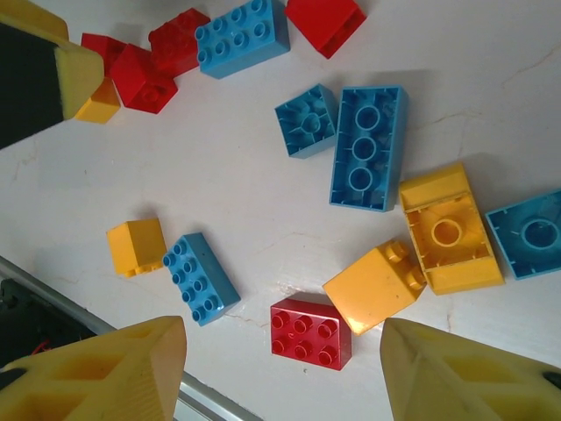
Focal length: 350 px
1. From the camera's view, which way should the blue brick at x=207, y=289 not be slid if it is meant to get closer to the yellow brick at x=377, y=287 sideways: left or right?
Left.
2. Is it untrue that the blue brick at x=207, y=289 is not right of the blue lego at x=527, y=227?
No.
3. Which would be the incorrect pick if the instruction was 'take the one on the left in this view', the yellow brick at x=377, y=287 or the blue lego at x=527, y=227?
The blue lego.
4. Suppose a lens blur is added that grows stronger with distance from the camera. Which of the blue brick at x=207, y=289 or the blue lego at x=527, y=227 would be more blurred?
The blue brick.
